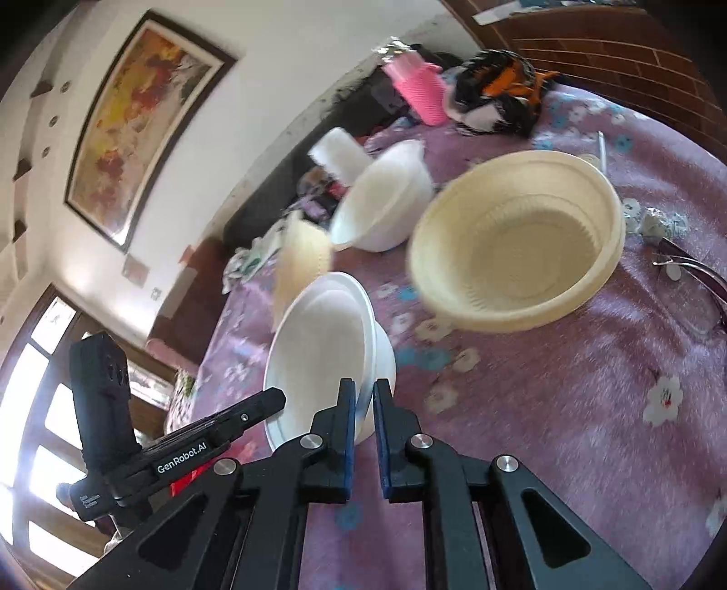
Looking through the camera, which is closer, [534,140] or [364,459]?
[364,459]

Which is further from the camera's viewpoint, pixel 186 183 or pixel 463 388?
pixel 186 183

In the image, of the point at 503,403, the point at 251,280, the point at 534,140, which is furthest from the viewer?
the point at 251,280

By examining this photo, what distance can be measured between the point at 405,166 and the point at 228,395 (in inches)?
16.86

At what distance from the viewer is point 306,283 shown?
273mm

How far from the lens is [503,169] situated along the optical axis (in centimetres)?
17.5

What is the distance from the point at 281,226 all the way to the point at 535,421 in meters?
0.727

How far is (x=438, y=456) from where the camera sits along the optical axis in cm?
6.9

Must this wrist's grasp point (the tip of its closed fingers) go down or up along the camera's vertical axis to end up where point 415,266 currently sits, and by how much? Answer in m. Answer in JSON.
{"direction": "up", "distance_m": 0.068}

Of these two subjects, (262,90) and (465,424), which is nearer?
(465,424)

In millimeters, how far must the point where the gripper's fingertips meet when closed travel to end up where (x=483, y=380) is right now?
79

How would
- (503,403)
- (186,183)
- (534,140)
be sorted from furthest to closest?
(186,183) > (534,140) > (503,403)

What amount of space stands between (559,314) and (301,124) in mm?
1827

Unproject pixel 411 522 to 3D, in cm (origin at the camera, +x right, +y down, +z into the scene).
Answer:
(3.1, 12.5, 13.0)

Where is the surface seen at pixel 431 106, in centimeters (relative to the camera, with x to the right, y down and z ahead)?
(12.6, -35.9, 37.3)

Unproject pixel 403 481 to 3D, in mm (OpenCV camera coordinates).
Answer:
(12, 45, 65)

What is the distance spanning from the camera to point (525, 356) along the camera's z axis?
0.142m

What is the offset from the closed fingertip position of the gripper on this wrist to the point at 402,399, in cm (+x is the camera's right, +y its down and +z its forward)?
(3.0, 2.5, 6.1)

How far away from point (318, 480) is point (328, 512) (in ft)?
0.491

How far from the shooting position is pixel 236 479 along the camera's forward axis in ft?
0.198

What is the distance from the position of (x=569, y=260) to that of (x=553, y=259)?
1.2 centimetres

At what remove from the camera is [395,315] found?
0.242 m

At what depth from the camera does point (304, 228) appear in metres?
0.282

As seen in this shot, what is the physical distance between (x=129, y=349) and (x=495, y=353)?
3839mm

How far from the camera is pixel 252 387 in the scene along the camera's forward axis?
364 millimetres

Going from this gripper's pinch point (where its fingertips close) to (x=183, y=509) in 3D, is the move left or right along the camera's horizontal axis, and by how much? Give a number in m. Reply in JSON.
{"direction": "left", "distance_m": 0.045}

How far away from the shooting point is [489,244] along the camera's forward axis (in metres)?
0.200
